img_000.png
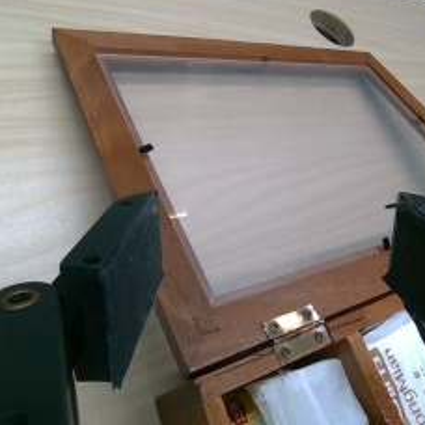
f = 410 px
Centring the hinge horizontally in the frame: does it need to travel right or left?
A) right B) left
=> B
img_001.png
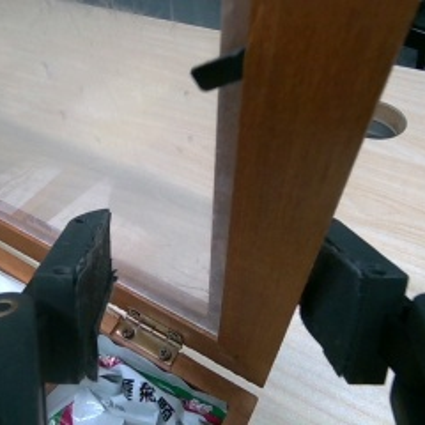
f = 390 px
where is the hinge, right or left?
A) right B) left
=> B
